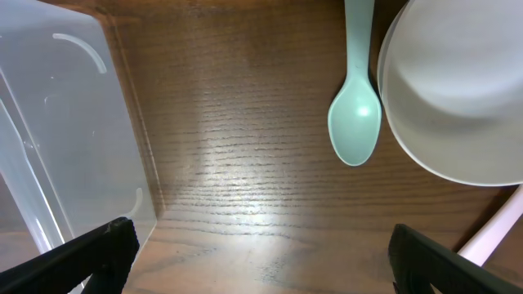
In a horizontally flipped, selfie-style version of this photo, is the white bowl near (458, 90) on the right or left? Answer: Left.
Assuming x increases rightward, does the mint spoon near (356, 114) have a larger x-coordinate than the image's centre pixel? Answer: Yes.
